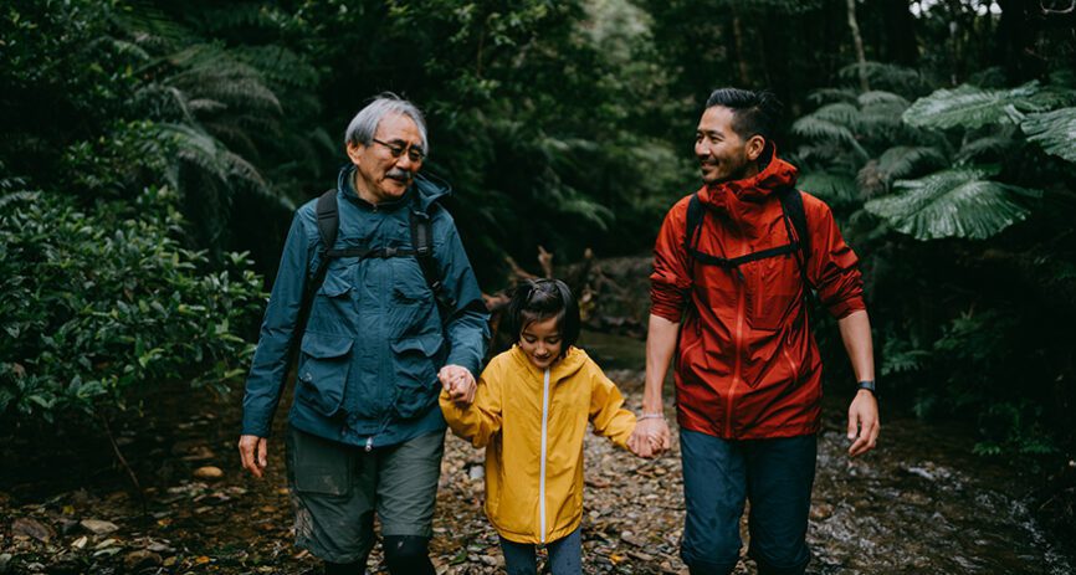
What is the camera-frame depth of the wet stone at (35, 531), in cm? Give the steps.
Edges: (12, 523), (53, 533)
Real size across the line of sight ~ 20.6 cm
Size in the image = sqrt((53 - 12)**2 + (533 - 523)**2) = 42 px
Focal length ~ 730 px
Depth = focal length * real size / size in the image = 730 * 20.6 / 42 = 358.0 cm
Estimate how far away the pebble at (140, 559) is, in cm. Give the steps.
Edges: (123, 565), (160, 555)
Real size across the line of sight ~ 17.8 cm
Size in the image = sqrt((160 - 123)**2 + (565 - 555)**2) = 38 px
Depth = focal length * real size / size in the image = 730 * 17.8 / 38 = 341.9 cm
